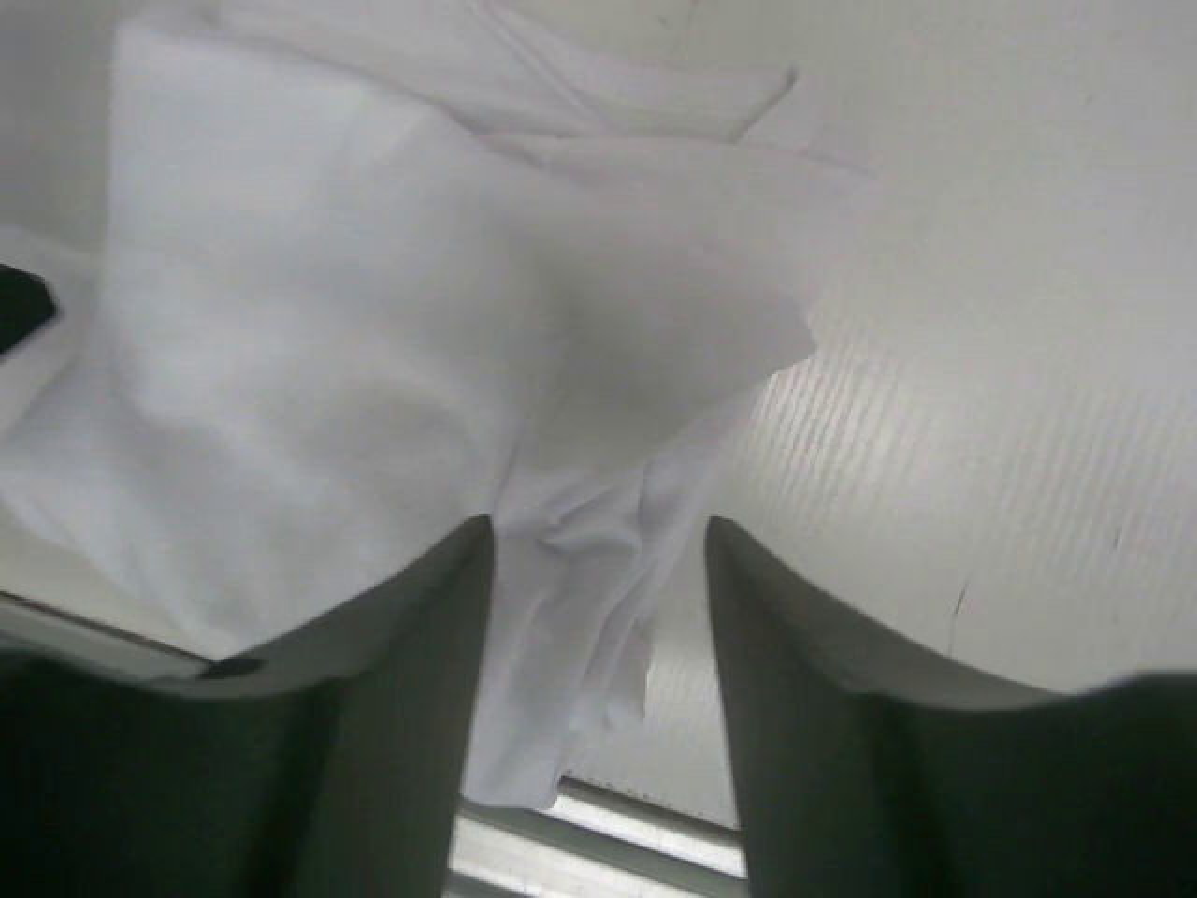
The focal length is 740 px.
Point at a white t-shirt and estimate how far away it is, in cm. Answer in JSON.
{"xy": [374, 318], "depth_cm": 22.0}
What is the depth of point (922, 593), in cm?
22.3
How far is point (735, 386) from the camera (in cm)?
22.2
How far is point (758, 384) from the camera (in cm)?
22.0
